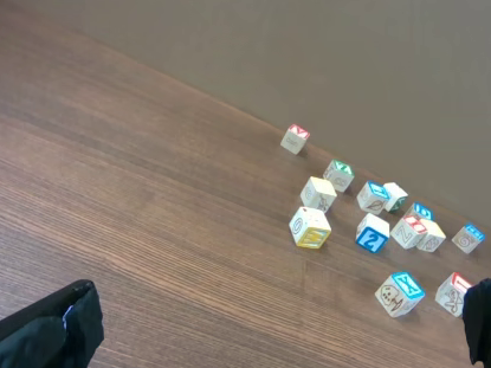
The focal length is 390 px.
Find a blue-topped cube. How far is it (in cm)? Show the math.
Position in the image: (400, 294)
Endpoints: (385, 308), (414, 279)
Size in the image = √((414 − 385)² + (308 − 279)²) = 41 px
True size ≈ 4.2 cm
Distance from the camera = focal length × true size / size in the image = 390 × 4.2 / 41 = 40.0 cm
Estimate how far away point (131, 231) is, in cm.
31.8
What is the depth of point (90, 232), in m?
0.298
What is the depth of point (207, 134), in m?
0.508
